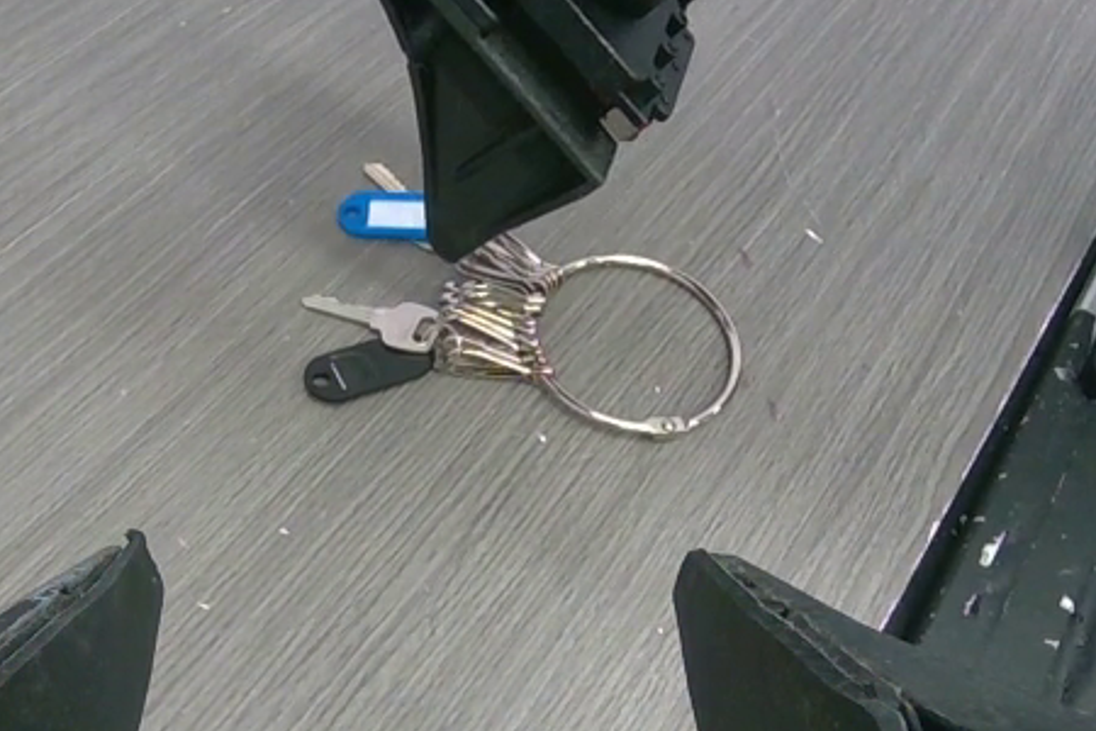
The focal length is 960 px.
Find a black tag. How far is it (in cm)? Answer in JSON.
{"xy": [349, 374], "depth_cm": 33.6}
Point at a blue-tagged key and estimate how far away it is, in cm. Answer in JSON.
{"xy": [371, 215], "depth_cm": 37.3}
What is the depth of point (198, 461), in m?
0.318
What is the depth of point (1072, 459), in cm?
34.8
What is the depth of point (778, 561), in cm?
31.9
